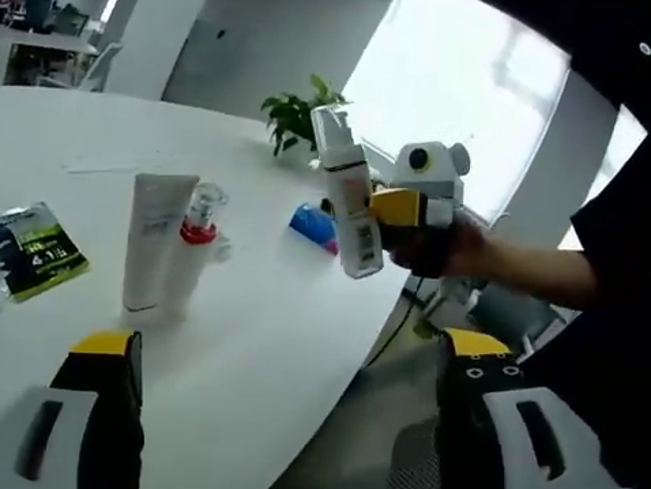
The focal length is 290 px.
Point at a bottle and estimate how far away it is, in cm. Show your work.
Location: (342, 155)
Edges: (331, 104), (367, 274)
Apparent size = √((367 - 331)² + (274 - 104)²) = 174 px
Real size ≈ 12.1 cm
Distance from the camera = focal length · real size / apparent size = 290 · 12.1 / 174 = 20.2 cm
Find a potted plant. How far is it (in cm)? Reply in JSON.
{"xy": [288, 109], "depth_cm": 106.2}
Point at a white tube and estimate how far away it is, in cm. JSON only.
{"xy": [160, 203], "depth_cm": 21.3}
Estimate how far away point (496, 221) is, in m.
1.912
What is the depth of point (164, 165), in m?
0.630
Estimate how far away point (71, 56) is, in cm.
217.1
